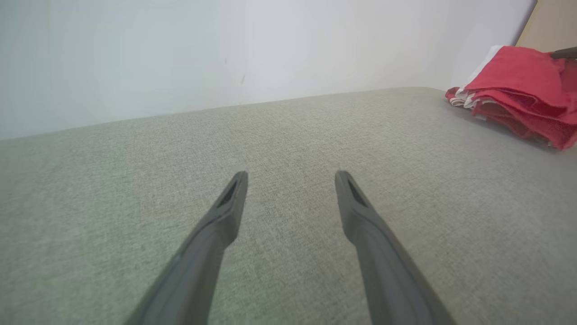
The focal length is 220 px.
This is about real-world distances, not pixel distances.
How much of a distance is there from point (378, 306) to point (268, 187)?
4.21 inches

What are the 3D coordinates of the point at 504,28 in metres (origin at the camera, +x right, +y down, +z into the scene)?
(0.896, -0.595, 0.845)

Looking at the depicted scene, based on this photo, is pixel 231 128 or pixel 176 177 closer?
pixel 176 177

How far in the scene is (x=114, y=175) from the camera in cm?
15.4

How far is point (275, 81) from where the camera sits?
491 millimetres

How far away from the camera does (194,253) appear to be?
6.3 cm

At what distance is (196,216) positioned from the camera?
0.426 ft

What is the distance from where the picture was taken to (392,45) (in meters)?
0.61

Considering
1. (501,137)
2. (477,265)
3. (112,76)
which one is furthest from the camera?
(112,76)

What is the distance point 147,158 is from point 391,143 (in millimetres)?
232

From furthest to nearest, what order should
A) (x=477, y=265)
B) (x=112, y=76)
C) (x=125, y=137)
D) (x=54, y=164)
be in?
(x=112, y=76)
(x=125, y=137)
(x=54, y=164)
(x=477, y=265)

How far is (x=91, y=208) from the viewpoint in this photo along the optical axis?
12.8 centimetres

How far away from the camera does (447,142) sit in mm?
246

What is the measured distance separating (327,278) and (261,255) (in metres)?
0.04

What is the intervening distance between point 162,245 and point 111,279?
0.03 metres

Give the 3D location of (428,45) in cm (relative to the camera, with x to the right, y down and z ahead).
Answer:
(44.1, -40.2, 67.6)

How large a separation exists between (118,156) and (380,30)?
0.65m

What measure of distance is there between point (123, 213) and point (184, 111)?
0.35 m

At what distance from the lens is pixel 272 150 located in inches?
7.74

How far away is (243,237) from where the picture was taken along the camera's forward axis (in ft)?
0.40

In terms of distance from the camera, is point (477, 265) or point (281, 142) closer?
point (477, 265)

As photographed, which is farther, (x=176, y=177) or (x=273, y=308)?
(x=176, y=177)

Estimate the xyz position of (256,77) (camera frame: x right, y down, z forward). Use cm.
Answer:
(-7.3, -20.2, 46.7)
